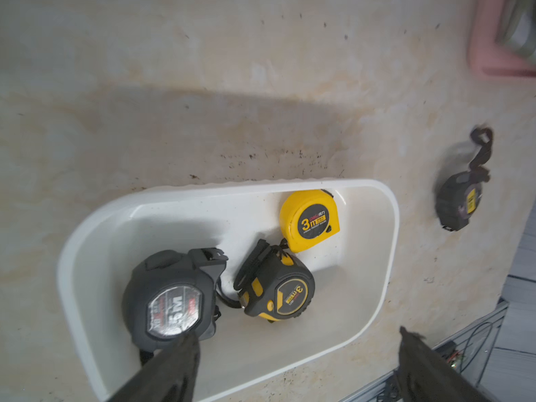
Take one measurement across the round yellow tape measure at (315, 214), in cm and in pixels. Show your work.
True size ~ 5.8 cm
Edge pixels: (280, 227), (336, 208)
Apparent size = sqrt((336 - 280)**2 + (227 - 208)**2) = 59 px
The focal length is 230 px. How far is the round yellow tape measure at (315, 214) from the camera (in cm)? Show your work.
Distance = focal length * true size / apparent size = 230 * 5.8 / 59 = 22.6 cm
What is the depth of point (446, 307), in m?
0.456
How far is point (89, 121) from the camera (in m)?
0.152
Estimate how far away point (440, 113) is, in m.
0.285
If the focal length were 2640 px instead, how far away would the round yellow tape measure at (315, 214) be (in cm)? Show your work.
Distance = focal length * true size / apparent size = 2640 * 5.8 / 59 = 259.5 cm
